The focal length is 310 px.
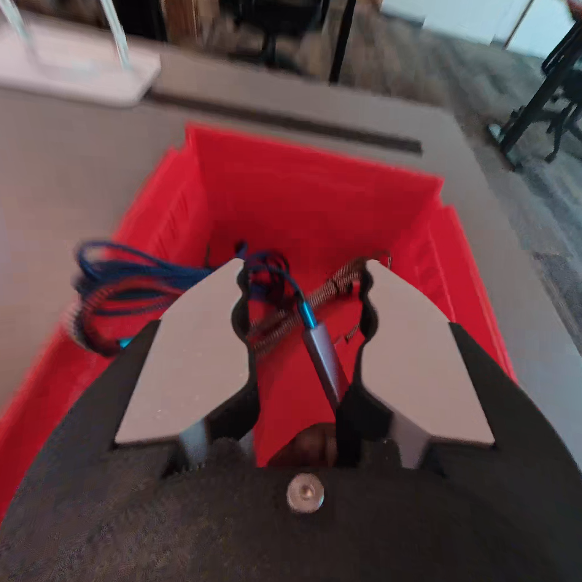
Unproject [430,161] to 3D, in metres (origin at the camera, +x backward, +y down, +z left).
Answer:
(-0.462, -0.205, -0.221)

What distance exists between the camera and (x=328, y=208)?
0.276 m

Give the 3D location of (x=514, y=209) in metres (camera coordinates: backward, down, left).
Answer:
(-1.669, -0.471, -1.287)

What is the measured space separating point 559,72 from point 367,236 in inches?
91.75

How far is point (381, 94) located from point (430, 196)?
2531 millimetres

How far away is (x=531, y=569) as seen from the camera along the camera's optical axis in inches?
1.65

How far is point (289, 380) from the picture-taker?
0.240m

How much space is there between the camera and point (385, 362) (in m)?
0.078

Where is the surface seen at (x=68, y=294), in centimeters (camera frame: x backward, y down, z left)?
(-25.7, 0.2, 17.8)

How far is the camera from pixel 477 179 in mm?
452

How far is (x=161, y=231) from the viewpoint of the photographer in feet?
0.670

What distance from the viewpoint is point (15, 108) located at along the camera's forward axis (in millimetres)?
379

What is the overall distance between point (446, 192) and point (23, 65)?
0.611m

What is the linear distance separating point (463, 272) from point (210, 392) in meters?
0.188

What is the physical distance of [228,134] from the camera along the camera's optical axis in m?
0.236

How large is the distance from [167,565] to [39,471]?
33 millimetres

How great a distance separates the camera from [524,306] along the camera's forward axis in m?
0.318
